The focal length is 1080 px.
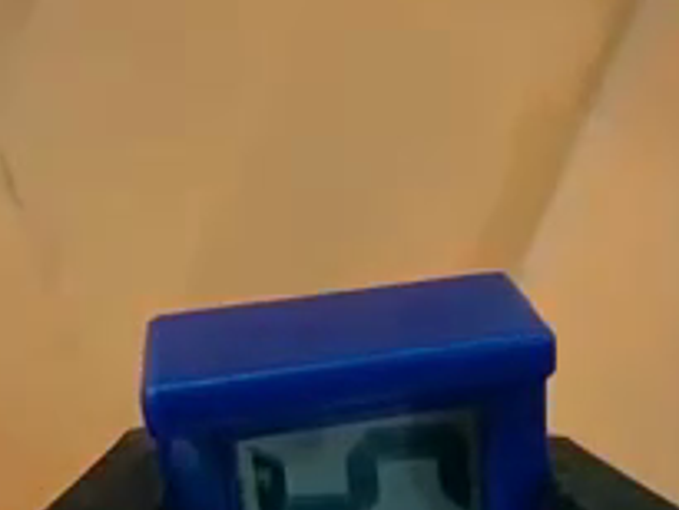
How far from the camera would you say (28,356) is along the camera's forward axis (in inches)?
7.35

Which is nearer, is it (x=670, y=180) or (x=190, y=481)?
(x=190, y=481)

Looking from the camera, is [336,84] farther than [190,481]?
Yes

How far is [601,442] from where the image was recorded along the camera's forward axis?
20.9cm

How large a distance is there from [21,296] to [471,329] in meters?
0.118

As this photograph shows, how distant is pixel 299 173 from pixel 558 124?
0.163 feet

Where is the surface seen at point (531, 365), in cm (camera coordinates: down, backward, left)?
(0.9, -8.8, -1.5)

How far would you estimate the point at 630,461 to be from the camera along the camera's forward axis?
21.0 cm

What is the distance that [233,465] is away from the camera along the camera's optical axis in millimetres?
88

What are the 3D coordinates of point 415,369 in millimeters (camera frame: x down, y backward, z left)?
(9, -86, -6)

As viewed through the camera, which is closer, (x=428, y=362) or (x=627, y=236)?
(x=428, y=362)

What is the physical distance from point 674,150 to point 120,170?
0.341 ft

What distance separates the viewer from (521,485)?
0.093m

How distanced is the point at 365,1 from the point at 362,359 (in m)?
0.124

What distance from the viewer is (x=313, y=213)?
19.7 cm

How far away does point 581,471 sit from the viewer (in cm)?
9.3

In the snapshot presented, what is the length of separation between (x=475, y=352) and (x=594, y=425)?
0.130m

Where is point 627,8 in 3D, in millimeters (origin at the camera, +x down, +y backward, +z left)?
(-46, -208, -53)

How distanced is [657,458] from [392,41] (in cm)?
9.5

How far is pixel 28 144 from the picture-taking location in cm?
18.6

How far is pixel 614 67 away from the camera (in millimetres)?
208
